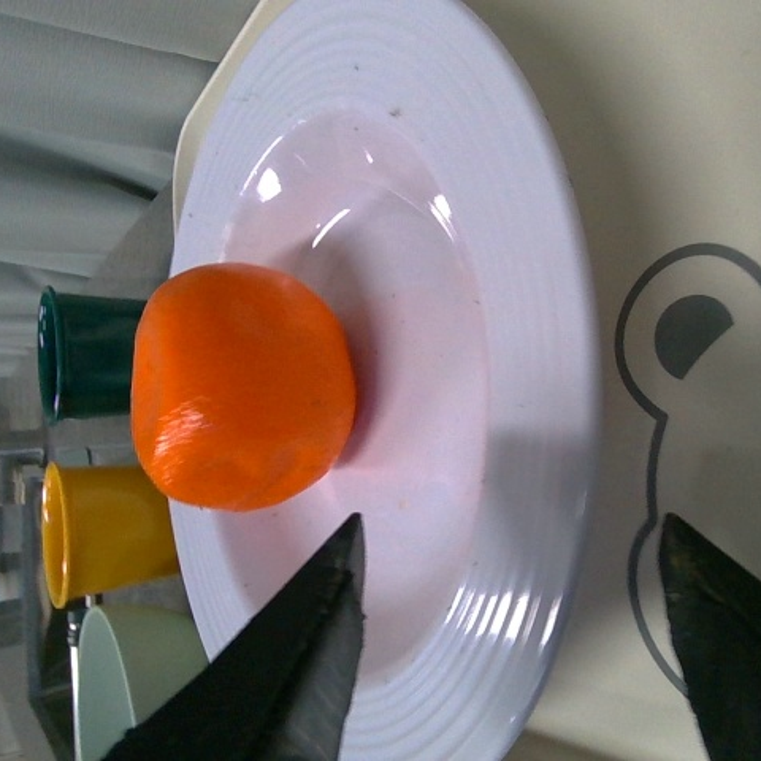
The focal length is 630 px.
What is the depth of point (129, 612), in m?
0.287
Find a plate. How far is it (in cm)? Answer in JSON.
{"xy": [378, 162], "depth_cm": 17.8}
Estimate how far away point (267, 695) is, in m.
0.063
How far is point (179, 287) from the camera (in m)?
0.172
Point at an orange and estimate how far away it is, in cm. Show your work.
Position in the image: (244, 381)
Edge pixels: (132, 386), (354, 386)
Apparent size = 354 − 132 = 222 px
Real size ≈ 6.2 cm
Depth = focal length × real size ÷ apparent size = 630 × 6.2 ÷ 222 = 17.6 cm
